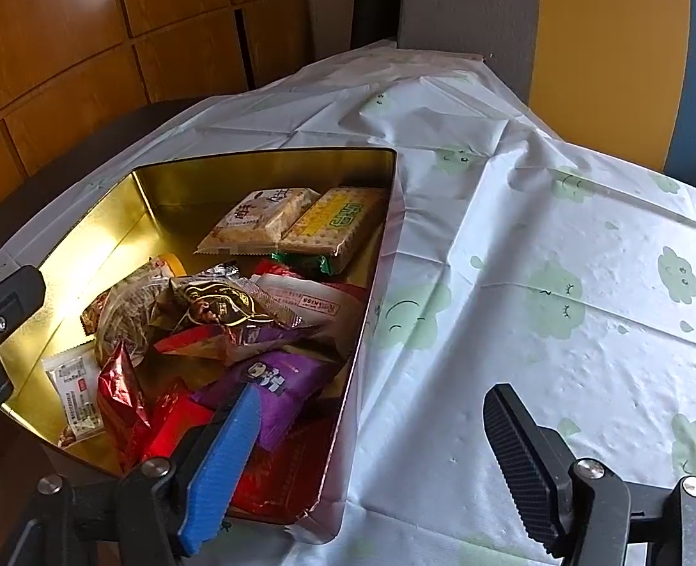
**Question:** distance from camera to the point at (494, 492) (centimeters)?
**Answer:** 15.8 centimeters

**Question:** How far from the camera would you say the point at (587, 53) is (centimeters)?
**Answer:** 67.0 centimeters

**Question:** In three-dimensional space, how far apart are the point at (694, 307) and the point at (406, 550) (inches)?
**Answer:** 10.7 inches

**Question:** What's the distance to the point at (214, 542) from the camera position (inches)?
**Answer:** 6.1 inches

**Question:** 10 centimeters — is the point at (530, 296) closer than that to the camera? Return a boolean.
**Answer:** False

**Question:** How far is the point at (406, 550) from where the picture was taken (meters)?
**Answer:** 0.146 meters

